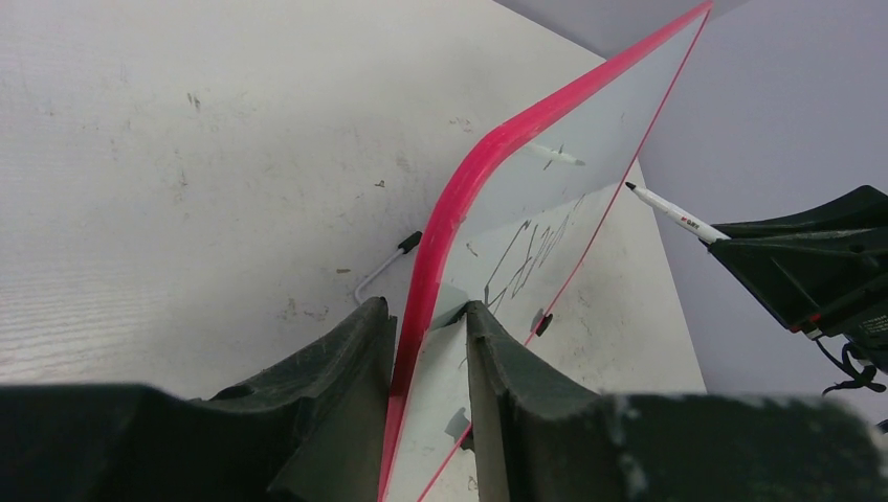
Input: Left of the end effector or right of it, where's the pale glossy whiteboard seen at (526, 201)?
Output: The lateral correction needed for the pale glossy whiteboard seen at (526, 201) is to the right.
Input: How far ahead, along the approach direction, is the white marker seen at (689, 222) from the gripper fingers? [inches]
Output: Ignoring sideways offset, the white marker seen at (689, 222) is ahead of the fingertips along the approach axis by 5.1 in.
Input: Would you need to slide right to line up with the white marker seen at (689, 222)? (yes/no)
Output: Yes
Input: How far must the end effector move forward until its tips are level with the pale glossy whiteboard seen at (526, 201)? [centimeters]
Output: To be level with the pale glossy whiteboard seen at (526, 201), the gripper must still advance 2.9 cm.
